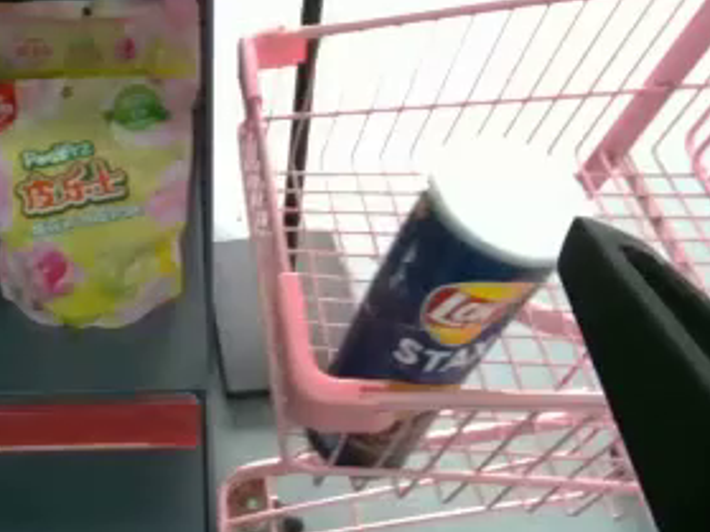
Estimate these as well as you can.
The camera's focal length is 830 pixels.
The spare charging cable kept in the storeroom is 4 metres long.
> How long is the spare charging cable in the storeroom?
4 metres
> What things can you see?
Pink wire cart, crisp tube, yellow and pink pouch, dark grey display, red strip, black gripper part
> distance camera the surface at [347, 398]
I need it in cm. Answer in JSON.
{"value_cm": 38.0}
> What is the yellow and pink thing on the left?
A snack pouch
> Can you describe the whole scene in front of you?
A small pink wire shopping cart stands on a pale floor with a dark blue Lay's Stax tube leaning inside it. To the left, a yellow and pink snack pouch hangs against a dark grey display with a red strip below it. A black part, probably of your gripper, reaches in from the right.
